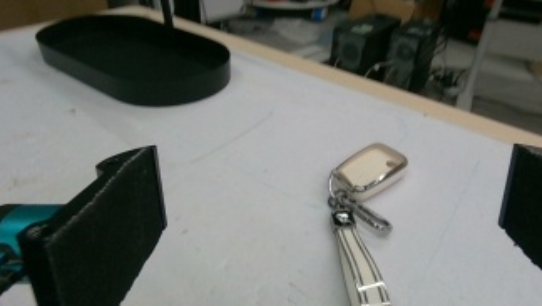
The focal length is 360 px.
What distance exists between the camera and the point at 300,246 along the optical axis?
250mm

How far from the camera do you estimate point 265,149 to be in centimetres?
34.2

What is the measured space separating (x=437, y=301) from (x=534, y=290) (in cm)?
6.6

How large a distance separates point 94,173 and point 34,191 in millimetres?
44

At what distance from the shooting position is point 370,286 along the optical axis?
0.660 ft

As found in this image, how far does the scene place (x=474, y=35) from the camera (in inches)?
93.96

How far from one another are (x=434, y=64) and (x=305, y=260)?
203.0 cm

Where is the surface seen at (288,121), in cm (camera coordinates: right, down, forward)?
(1.9, -3.4, 38.3)

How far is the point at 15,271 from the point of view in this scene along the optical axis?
0.212ft

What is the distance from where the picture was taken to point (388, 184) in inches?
11.70

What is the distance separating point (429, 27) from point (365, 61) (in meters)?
0.393

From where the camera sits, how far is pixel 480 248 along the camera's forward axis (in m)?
0.248

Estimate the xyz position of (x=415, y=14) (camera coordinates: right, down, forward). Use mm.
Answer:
(919, -881, 2225)

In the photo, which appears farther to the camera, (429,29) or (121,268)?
(429,29)

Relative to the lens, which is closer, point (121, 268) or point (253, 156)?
point (121, 268)

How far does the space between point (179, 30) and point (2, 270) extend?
1.638ft

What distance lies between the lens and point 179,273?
233mm

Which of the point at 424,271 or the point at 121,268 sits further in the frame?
the point at 424,271

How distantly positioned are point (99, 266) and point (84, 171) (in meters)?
0.275

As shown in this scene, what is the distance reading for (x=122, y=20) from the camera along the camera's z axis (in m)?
0.576

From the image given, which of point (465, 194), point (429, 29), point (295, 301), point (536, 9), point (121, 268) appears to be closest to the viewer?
point (121, 268)

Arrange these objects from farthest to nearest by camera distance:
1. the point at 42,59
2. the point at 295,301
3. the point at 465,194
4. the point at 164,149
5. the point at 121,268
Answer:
1. the point at 42,59
2. the point at 164,149
3. the point at 465,194
4. the point at 295,301
5. the point at 121,268

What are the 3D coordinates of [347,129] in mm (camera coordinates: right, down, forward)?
(79, -24, 370)
